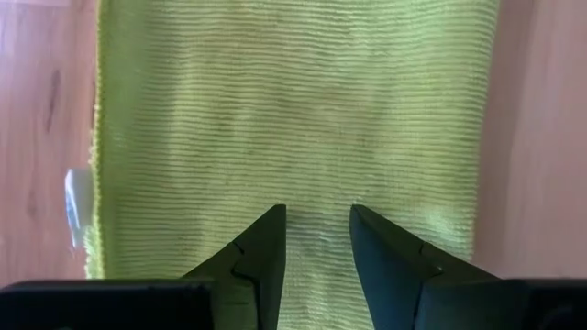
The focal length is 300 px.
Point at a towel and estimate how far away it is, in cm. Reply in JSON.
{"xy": [300, 104], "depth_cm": 11.0}
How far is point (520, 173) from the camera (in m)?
0.111
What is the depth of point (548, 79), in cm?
10.8
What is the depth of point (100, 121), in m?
0.109
